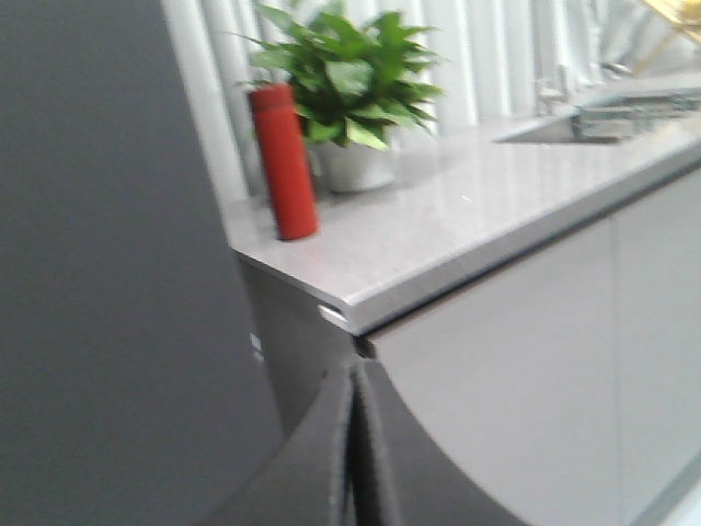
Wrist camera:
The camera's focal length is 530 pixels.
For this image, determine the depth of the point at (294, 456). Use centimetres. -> around 7.8 centimetres
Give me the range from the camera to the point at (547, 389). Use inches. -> around 37.1 inches
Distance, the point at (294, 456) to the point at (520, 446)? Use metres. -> around 0.945 metres
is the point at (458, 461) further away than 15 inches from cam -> yes
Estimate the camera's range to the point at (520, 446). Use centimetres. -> around 92.4 centimetres
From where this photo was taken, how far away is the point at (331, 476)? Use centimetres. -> around 7.3 centimetres
